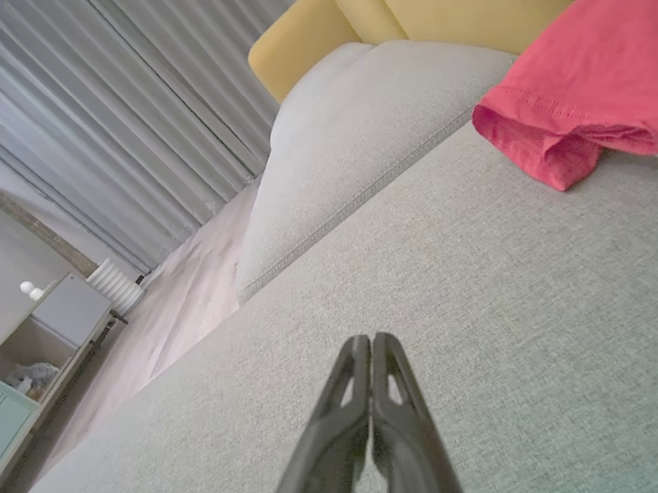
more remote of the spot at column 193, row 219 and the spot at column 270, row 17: spot at column 193, row 219
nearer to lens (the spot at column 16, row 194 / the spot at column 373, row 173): spot at column 373, row 173
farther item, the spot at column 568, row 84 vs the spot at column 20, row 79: spot at column 20, row 79
